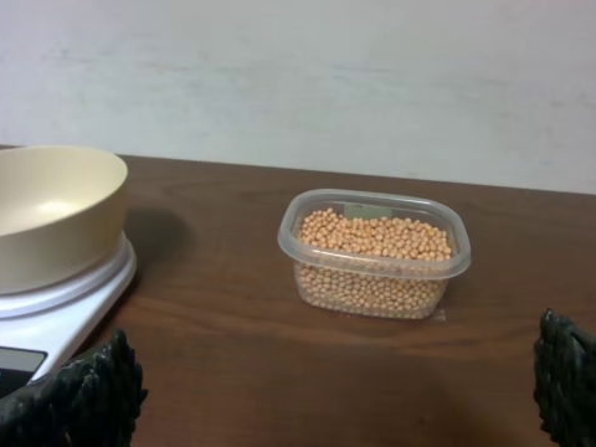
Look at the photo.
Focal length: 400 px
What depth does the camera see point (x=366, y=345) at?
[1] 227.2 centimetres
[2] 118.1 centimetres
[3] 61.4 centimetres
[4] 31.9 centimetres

4

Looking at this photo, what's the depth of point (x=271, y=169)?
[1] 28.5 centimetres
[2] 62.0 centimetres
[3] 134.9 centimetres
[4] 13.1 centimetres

2

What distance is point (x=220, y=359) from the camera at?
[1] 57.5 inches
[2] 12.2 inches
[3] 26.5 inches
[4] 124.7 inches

2

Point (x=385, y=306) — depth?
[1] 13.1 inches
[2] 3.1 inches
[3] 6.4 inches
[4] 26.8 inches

1

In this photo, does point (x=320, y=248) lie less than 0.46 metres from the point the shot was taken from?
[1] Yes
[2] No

1

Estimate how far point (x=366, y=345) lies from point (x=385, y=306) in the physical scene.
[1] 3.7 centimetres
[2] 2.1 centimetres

1

